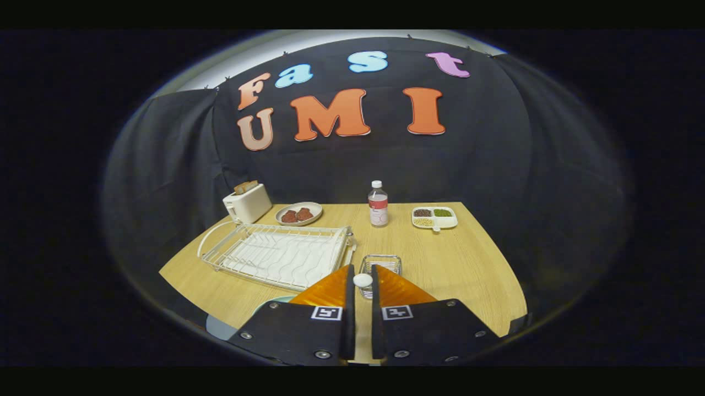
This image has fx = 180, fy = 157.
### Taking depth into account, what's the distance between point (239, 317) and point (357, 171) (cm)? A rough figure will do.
roughly 72 centimeters

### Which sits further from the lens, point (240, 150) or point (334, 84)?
point (240, 150)

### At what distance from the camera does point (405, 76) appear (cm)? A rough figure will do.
roughly 51 centimeters

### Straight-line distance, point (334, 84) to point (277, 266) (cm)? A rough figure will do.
roughly 78 centimeters

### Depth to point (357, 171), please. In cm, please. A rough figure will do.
roughly 75 centimeters

